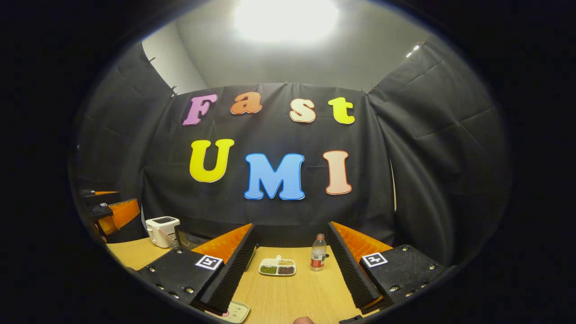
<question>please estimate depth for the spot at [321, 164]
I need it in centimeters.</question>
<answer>I'd estimate 80.6 cm.</answer>
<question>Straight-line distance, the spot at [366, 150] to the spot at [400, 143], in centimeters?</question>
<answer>About 24.5 cm apart.</answer>
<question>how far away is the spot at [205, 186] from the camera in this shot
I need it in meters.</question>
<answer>0.745 m.</answer>
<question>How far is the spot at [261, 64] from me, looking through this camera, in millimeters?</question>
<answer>Looks like 1615 mm.</answer>
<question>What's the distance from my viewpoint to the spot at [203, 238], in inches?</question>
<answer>16.7 in from the camera.</answer>
